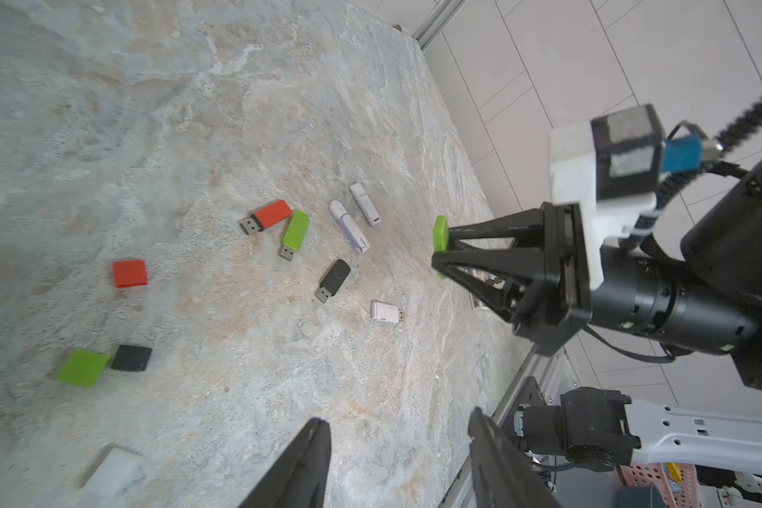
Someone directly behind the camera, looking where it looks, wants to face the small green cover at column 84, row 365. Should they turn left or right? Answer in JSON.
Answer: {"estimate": "left"}
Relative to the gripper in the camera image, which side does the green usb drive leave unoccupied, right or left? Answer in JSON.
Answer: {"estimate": "right"}
